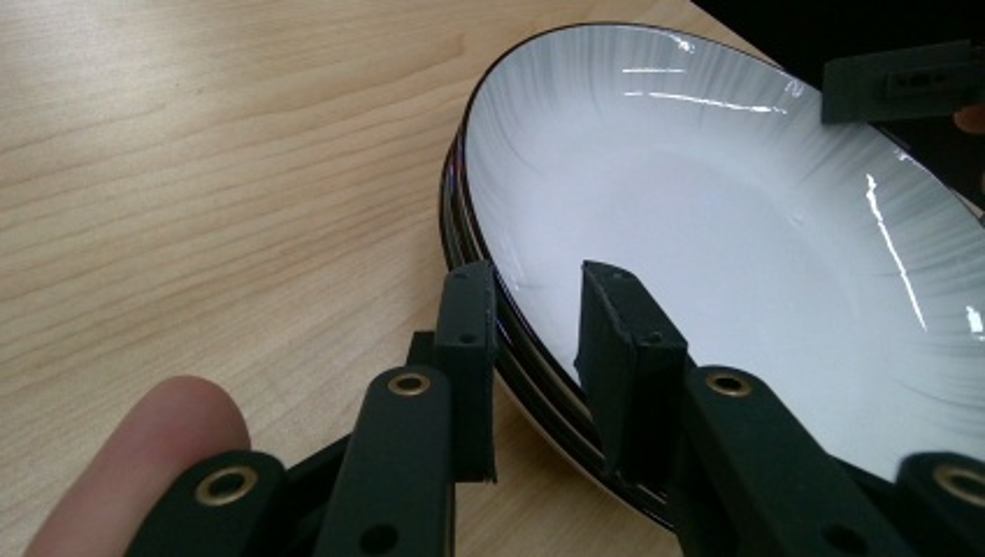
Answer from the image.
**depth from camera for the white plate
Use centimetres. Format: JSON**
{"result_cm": 19.0}

